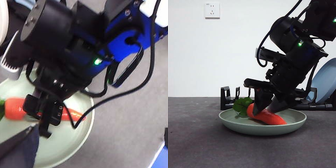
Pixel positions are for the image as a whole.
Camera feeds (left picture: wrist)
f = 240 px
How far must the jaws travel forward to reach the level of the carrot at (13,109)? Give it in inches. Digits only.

10.1

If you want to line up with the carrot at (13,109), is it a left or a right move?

left

